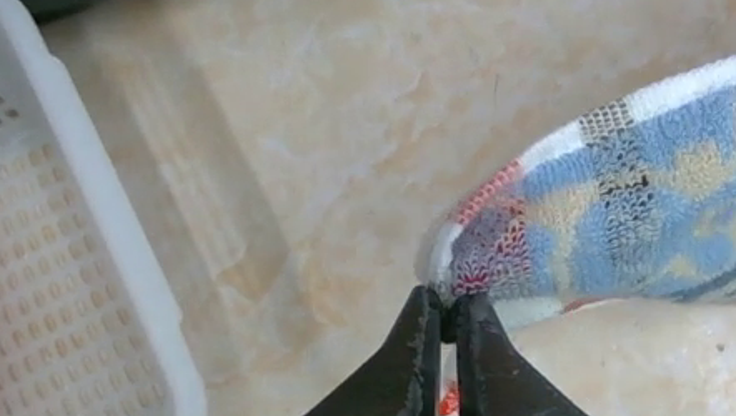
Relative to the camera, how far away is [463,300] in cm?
13.6

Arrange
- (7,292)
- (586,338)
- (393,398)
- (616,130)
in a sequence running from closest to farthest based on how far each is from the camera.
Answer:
(393,398) < (616,130) < (586,338) < (7,292)

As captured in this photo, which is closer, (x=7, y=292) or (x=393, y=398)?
(x=393, y=398)

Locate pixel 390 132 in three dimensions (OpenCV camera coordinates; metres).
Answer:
(0.015, -0.046, 0.441)

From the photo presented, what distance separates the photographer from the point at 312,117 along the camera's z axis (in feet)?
1.468

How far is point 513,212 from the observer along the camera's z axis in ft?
0.453

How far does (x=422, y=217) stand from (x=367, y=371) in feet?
1.087

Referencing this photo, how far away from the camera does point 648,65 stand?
0.436 m

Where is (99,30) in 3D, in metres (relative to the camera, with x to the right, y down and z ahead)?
(-0.166, -0.111, 0.471)

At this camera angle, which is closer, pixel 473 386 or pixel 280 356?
pixel 473 386

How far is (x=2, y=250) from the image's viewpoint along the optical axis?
442mm

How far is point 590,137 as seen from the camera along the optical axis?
0.451ft

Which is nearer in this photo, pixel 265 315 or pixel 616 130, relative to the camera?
pixel 616 130

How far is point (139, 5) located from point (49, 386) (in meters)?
0.236

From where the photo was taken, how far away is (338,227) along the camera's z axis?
1.416ft

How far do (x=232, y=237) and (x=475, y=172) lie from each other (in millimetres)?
149

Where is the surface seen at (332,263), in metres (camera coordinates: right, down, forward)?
(-0.019, 0.033, 0.428)

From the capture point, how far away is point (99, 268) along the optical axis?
436 mm

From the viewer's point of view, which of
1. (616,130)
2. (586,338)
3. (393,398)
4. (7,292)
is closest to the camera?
(393,398)

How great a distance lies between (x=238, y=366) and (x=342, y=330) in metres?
0.062

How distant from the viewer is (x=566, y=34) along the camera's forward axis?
445 mm

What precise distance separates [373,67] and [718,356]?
0.270 m
